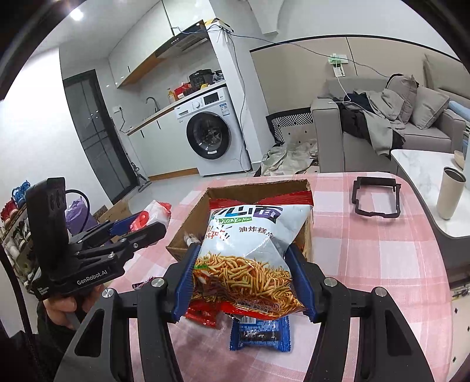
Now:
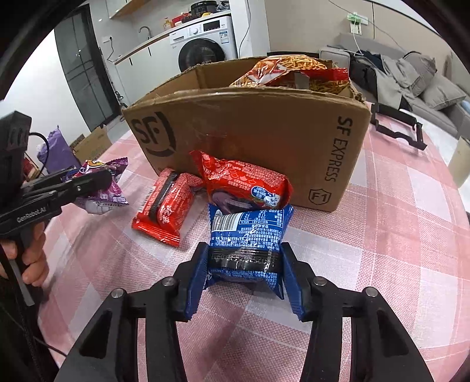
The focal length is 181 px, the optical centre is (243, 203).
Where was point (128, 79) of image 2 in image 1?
[142, 150]
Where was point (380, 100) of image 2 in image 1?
[374, 144]
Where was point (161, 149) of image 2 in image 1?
hidden
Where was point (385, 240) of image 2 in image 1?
hidden
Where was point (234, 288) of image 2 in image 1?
[248, 348]
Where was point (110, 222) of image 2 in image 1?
hidden
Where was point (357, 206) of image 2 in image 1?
hidden
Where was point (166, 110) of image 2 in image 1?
hidden
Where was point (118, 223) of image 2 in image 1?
hidden
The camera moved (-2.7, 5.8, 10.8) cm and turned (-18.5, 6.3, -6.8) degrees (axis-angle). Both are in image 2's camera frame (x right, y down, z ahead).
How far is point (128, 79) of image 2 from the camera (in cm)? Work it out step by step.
Same point in image 1: (142, 150)
Lens distortion: too large to triangulate
Depth by eye ≈ 165.0 cm
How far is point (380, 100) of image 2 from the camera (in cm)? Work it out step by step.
Same point in image 1: (374, 144)
Lens distortion: too large to triangulate
Depth by eye ≈ 71.2 cm
